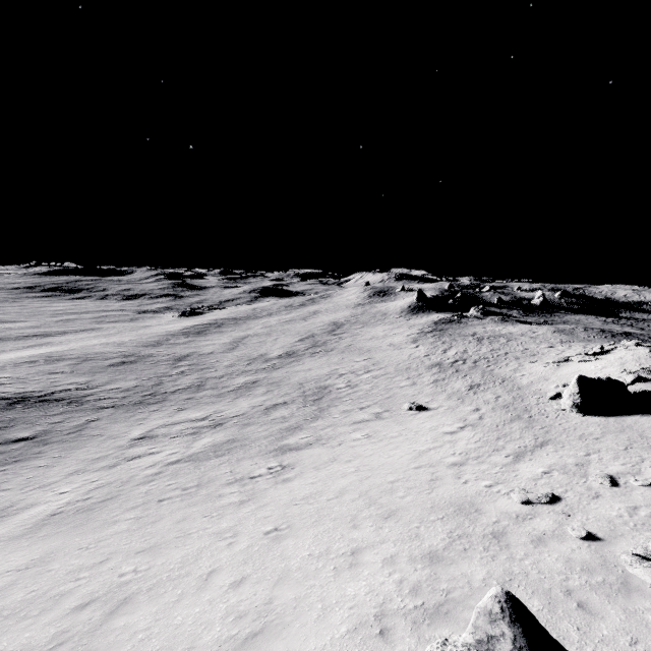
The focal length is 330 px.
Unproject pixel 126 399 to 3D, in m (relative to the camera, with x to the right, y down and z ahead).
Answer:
(-19.32, 7.17, 31.62)

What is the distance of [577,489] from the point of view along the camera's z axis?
37.9 feet

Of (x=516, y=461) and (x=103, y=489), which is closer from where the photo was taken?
(x=516, y=461)

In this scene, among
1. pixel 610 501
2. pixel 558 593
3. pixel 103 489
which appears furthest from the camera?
pixel 103 489

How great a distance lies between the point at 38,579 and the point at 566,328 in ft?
198

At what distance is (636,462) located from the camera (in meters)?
13.0

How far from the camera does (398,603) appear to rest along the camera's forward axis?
24.2ft

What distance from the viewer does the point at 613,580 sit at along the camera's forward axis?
24.1 feet

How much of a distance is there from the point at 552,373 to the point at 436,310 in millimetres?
47630

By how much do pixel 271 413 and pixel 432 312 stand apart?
51.9m

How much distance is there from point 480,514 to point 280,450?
11.9 meters

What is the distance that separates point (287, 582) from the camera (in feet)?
28.2

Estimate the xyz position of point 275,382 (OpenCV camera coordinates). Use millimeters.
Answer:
(-5665, 6467, 36625)

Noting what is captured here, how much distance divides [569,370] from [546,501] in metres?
19.6

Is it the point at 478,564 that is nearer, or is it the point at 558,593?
the point at 558,593

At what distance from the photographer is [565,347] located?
3712cm

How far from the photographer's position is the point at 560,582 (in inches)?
294

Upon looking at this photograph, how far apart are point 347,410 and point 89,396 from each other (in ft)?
84.3

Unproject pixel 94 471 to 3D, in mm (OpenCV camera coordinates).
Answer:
(-13586, 8569, 19109)

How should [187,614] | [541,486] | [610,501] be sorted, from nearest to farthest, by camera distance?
[187,614], [610,501], [541,486]

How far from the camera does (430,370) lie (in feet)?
112

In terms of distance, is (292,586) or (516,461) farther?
(516,461)

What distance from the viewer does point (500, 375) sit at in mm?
29328
